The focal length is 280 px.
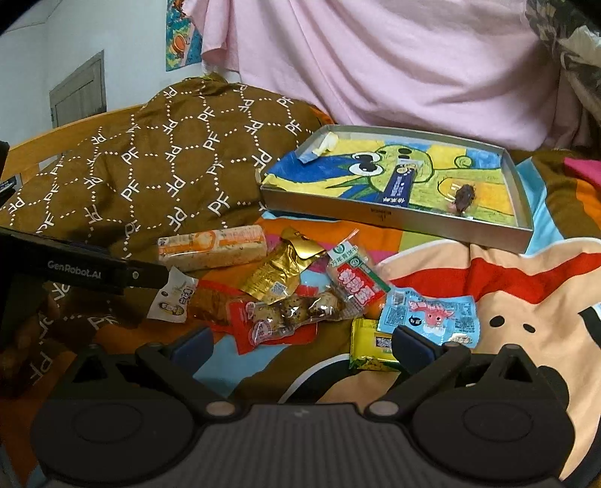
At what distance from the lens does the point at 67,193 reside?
0.883 ft

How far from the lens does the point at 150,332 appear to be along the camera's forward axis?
0.723ft

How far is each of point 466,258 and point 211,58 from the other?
29.89 inches

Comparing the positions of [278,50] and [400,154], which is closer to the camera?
[400,154]

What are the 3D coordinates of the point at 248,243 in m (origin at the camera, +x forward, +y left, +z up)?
(0.310, 0.061, 0.020)

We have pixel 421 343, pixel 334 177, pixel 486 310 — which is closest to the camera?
pixel 421 343

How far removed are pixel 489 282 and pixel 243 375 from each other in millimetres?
249

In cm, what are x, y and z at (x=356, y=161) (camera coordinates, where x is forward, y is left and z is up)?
(44.6, -9.0, 16.9)

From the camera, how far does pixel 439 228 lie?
0.284 meters

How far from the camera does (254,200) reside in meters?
0.391

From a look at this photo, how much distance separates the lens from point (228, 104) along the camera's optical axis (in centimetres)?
44.8

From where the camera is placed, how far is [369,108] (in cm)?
50.1

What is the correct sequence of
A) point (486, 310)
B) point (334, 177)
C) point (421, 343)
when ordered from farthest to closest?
point (334, 177) → point (486, 310) → point (421, 343)

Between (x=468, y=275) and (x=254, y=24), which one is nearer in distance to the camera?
(x=468, y=275)

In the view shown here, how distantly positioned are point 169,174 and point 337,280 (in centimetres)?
31.2

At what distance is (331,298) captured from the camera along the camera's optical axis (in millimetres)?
251

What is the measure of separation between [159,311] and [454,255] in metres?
0.314

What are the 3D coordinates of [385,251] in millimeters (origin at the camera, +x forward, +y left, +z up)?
(306, -94, 11)

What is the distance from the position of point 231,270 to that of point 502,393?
11.61 inches

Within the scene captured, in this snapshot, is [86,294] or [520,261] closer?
[86,294]

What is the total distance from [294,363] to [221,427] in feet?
0.542

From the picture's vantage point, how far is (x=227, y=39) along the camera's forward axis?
54.5 cm

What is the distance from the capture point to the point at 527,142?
0.382 metres
